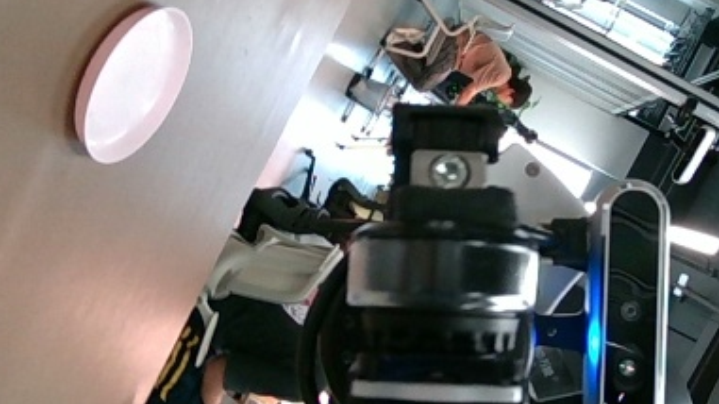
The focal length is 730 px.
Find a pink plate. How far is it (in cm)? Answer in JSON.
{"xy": [138, 65], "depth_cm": 77.2}
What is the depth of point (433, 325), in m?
0.115
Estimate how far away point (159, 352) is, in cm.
139.6
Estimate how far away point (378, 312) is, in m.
0.116
